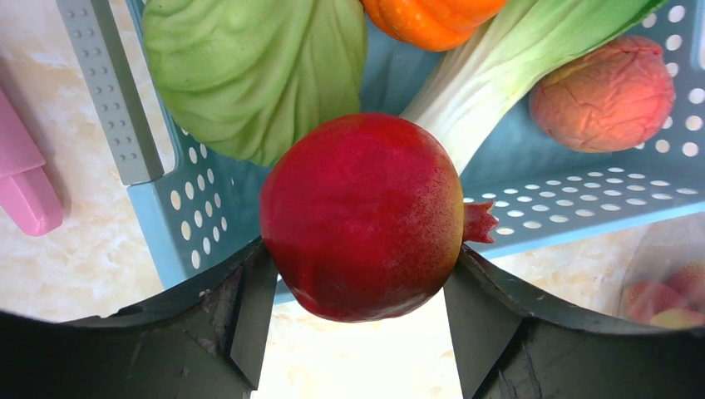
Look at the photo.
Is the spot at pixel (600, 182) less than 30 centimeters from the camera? yes
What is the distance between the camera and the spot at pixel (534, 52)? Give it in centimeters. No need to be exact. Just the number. 17
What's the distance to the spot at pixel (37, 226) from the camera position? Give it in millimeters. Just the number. 199
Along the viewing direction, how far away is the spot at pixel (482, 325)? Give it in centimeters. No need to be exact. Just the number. 10
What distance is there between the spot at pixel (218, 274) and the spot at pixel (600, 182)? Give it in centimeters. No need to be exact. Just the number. 23
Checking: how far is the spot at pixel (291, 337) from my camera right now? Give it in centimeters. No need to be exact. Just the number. 27
